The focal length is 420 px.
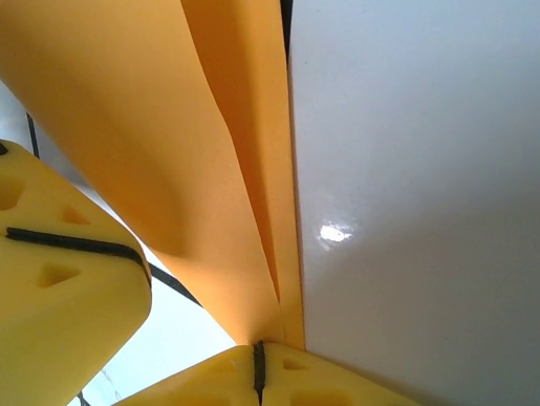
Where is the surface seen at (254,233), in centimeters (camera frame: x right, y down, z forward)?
(-0.3, 0.6, 8.0)

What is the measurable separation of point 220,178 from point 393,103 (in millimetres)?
35

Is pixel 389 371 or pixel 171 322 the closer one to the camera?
pixel 389 371

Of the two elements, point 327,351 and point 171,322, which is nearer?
point 327,351

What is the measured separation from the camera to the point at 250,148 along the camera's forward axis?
0.074m

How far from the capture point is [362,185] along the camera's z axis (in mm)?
66

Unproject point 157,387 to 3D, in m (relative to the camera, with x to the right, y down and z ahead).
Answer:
(-0.020, 0.032, 0.070)

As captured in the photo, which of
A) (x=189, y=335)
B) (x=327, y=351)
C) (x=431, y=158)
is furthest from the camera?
(x=189, y=335)

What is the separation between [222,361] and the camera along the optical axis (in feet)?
0.263

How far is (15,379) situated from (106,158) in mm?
46

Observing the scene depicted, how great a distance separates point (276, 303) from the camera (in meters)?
0.083

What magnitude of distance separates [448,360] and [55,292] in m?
0.063

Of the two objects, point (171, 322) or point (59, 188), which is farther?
point (171, 322)

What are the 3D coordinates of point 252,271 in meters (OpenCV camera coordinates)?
(-0.004, 0.014, 0.084)

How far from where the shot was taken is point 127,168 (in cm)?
8.7

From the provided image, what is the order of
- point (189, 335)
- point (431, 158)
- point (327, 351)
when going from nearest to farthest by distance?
point (431, 158) → point (327, 351) → point (189, 335)

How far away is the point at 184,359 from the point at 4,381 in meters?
0.063

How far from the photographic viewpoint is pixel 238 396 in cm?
6.8

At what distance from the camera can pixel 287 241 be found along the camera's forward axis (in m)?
0.077

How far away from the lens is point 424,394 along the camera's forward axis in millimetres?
70

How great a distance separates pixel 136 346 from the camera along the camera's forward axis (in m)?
0.133

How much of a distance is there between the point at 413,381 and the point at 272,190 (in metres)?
0.041
